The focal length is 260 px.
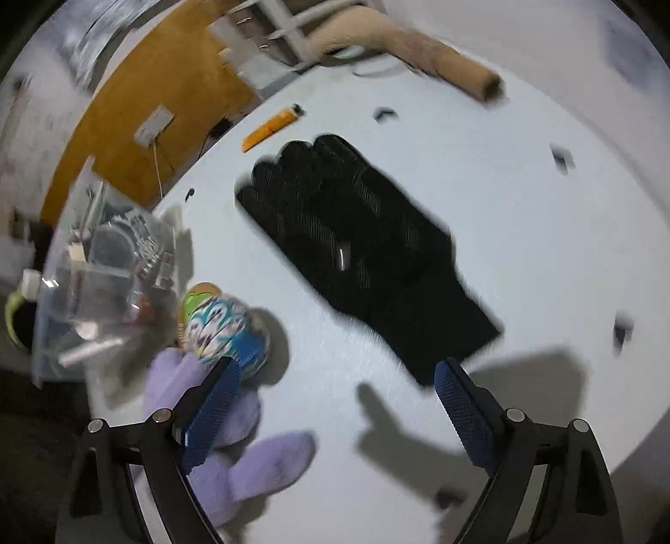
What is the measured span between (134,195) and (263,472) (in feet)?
4.006

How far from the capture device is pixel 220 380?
0.085 m

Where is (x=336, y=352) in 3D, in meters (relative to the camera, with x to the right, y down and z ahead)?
(0.001, 0.067, 0.214)

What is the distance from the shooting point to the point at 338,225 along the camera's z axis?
0.703 feet

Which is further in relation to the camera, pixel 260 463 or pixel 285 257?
pixel 285 257

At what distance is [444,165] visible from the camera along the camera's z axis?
8.81 inches

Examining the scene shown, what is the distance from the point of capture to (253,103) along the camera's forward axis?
0.828 m

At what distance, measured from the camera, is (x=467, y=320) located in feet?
0.538

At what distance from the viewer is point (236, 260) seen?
0.977 feet

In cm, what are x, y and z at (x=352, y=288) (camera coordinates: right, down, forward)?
(1.3, 1.2, 19.6)

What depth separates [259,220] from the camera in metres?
0.254

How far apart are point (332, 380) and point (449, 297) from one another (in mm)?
115

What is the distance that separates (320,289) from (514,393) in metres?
0.175

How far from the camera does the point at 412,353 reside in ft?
0.573

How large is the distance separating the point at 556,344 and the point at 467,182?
157mm

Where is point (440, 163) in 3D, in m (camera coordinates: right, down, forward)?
(0.100, -0.106, 0.226)

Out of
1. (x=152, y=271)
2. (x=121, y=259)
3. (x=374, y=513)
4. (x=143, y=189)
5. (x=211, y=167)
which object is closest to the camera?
(x=374, y=513)

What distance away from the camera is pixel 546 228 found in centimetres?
16.7

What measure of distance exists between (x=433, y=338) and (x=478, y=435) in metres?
0.107

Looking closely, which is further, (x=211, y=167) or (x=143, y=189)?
(x=143, y=189)

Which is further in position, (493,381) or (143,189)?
(143,189)

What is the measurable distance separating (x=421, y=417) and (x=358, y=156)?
232 mm

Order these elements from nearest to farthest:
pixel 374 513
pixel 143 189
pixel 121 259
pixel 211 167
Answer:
pixel 374 513, pixel 121 259, pixel 211 167, pixel 143 189
